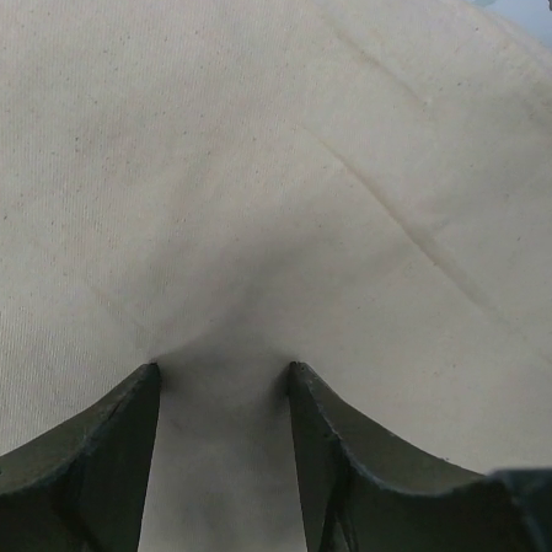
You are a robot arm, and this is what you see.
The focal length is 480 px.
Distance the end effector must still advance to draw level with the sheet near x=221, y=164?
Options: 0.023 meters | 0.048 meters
0.048 meters
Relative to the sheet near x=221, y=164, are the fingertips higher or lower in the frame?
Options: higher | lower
lower
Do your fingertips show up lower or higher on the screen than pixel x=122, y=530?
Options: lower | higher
higher
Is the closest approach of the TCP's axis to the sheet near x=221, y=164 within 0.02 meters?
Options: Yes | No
No
